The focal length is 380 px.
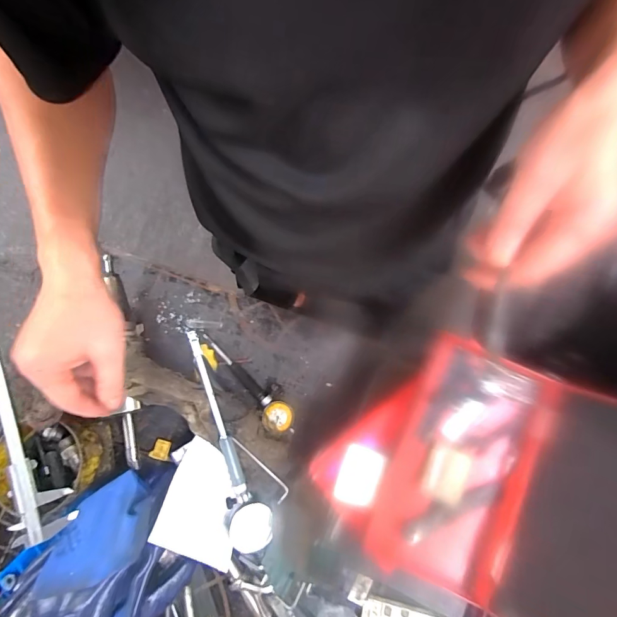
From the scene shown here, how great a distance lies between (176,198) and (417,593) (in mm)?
1273

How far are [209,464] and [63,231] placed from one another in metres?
0.314

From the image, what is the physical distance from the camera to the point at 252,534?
0.450m

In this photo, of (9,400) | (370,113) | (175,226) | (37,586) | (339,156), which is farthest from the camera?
(175,226)

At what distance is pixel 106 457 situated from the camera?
1.547 feet

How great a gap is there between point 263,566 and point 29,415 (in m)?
0.318

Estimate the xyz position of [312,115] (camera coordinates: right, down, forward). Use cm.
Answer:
(0.3, -12.2, 23.9)

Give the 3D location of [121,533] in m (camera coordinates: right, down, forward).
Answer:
(-0.193, 0.232, 0.392)

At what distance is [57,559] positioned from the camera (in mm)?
395

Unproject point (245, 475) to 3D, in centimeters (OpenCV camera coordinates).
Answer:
(-7.7, 20.5, 46.4)

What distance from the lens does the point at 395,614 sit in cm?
44.9

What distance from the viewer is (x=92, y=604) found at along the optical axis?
38.1 cm

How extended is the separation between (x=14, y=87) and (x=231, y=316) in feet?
1.060

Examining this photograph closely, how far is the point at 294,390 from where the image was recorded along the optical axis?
1.672 ft

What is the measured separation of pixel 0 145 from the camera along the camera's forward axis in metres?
1.367

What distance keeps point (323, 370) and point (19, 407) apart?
0.364 metres

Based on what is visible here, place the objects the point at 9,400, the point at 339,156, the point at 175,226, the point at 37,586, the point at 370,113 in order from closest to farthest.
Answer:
1. the point at 370,113
2. the point at 339,156
3. the point at 37,586
4. the point at 9,400
5. the point at 175,226

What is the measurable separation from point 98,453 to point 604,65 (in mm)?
582

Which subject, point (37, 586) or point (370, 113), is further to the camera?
point (37, 586)

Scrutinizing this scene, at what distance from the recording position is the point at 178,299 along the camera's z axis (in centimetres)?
53.6

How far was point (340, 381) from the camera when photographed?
505 millimetres

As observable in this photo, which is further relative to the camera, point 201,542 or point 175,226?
point 175,226

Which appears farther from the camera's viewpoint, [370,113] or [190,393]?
[190,393]
